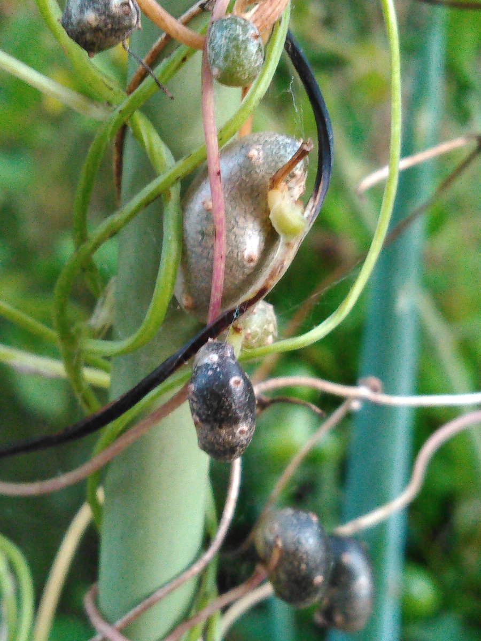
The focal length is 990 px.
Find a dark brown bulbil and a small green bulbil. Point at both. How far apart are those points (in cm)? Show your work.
Dark brown bulbil: pixel (222, 401), depth ≈ 12.3 cm
Small green bulbil: pixel (234, 51), depth ≈ 12.6 cm
Difference across the image ≈ 4.4 cm
Depth difference = 12.6 - 12.3 = 0.3 cm
Total distance = √(difference across the image² + depth difference²) = √(4.4² + 0.3²) = 4.4 cm
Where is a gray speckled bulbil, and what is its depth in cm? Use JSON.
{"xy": [239, 220], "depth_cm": 13.4}
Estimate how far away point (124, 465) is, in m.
0.15
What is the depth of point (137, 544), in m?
0.15
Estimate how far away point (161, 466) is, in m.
0.15
